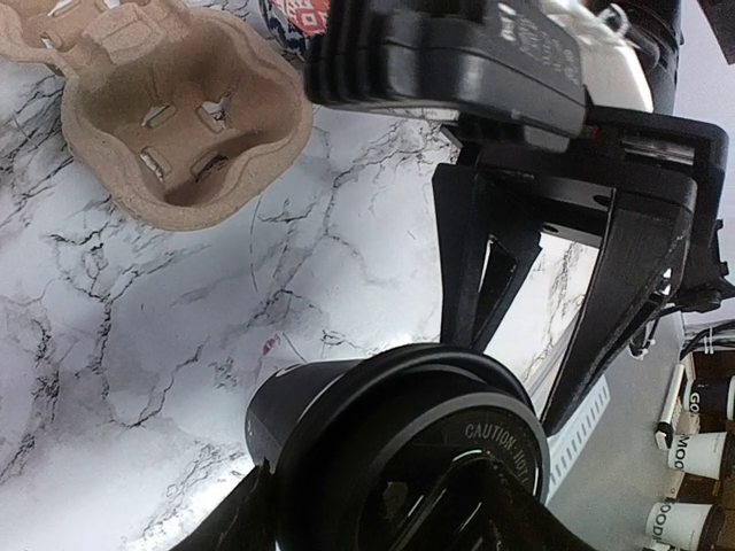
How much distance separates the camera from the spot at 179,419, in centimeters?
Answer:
16 cm
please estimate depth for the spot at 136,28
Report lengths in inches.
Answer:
5 in
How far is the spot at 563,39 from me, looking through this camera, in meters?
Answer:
0.05 m
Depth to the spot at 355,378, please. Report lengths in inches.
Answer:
4 in
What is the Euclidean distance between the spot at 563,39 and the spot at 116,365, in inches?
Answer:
8 in
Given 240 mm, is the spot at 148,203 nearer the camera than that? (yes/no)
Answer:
Yes
